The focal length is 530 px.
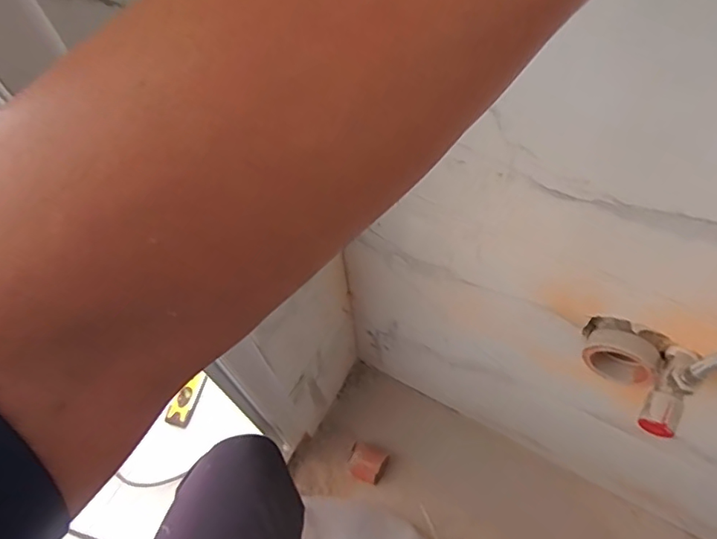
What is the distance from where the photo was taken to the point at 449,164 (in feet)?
1.377

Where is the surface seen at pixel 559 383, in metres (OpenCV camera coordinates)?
(0.250, 0.142, 0.656)

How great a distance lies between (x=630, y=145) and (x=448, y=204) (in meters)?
0.167

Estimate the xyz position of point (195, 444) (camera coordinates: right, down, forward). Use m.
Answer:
(-0.301, 0.323, 0.979)

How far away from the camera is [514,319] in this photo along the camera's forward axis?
22.90 inches

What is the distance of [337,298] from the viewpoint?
0.731 meters

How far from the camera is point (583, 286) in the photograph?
476 millimetres

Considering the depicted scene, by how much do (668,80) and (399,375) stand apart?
699mm

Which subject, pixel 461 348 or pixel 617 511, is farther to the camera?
pixel 617 511

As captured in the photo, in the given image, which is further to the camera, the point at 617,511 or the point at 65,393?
the point at 617,511

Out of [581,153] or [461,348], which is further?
[461,348]

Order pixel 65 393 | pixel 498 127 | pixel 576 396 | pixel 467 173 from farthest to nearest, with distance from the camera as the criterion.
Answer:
pixel 576 396 > pixel 467 173 > pixel 498 127 > pixel 65 393

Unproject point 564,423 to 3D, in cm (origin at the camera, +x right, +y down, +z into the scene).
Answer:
(29.1, 21.7, 74.7)

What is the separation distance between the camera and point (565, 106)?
1.028ft

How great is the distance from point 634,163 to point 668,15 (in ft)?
0.318

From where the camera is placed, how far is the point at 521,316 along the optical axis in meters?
0.565

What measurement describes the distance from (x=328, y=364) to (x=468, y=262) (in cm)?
40.3

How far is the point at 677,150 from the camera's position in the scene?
0.301 meters

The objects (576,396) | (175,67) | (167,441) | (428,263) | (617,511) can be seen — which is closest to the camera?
(175,67)

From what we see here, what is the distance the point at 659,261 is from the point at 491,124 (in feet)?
0.566

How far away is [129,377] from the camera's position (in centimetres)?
14.3

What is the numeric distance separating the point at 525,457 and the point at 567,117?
71.2 centimetres

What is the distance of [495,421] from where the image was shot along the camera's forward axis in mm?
863
